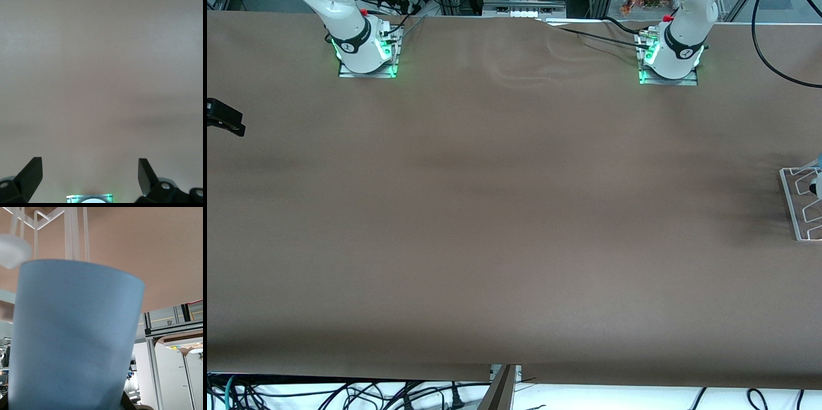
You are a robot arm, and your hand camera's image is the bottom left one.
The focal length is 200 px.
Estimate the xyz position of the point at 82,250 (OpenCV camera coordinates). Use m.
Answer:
(-0.035, -0.101, 0.351)

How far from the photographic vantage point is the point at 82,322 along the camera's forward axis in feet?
0.327

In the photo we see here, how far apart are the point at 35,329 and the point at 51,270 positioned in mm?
31

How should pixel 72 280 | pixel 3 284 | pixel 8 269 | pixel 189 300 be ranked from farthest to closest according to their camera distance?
pixel 189 300 > pixel 3 284 > pixel 8 269 > pixel 72 280

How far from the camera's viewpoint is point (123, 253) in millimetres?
374

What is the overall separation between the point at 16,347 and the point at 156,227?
0.944 ft

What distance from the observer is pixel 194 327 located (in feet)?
3.946

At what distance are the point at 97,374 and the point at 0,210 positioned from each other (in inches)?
9.88

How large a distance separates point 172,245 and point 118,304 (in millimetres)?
309

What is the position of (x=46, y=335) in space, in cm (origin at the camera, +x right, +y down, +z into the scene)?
(-2.8, 1.4, 9.9)

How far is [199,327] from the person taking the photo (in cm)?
120.0

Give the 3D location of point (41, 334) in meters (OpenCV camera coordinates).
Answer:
(-0.031, 0.013, 0.100)

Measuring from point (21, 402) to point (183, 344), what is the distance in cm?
139.2

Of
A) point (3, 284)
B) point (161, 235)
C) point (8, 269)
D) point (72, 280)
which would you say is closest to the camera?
point (72, 280)

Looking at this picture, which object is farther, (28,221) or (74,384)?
(28,221)

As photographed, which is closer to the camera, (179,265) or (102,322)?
(102,322)

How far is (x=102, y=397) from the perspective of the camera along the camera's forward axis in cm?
11.0

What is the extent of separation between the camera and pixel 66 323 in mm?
99

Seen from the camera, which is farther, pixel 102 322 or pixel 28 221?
pixel 28 221

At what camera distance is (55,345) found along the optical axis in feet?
0.327

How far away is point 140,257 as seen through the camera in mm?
392

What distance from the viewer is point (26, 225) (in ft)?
0.890

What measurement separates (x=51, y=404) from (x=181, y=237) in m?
0.338
